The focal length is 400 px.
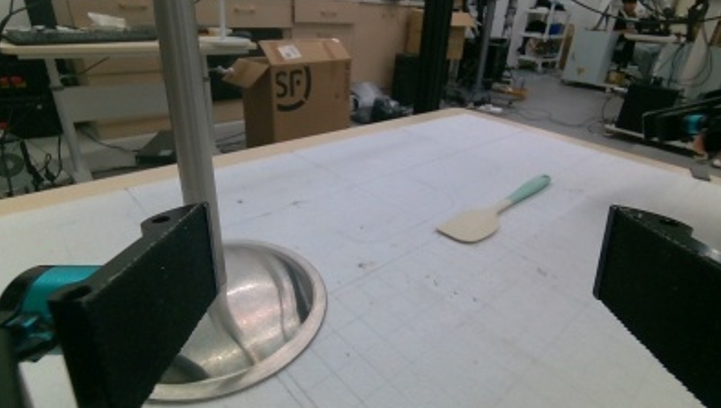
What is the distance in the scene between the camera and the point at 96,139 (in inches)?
90.62

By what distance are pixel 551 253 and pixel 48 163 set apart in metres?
2.117

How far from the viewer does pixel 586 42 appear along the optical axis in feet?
14.075

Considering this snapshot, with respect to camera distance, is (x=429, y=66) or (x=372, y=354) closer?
(x=372, y=354)

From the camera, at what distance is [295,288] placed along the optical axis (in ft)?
0.941

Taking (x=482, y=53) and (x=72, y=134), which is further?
(x=482, y=53)

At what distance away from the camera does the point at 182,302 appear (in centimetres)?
8.1

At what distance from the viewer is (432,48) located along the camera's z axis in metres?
1.652

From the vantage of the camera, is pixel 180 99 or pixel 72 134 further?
pixel 72 134

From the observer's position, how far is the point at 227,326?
0.251m

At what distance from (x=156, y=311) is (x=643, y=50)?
4.533 m

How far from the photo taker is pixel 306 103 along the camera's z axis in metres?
2.092

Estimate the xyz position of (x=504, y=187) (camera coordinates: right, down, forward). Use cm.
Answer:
(17.3, -2.0, 47.6)

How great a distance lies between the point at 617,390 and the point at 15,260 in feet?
1.375

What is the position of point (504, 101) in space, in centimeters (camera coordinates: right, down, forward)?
(140.4, -100.2, 384.0)

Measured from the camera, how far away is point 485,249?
34.9cm

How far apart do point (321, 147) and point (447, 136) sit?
22.0cm
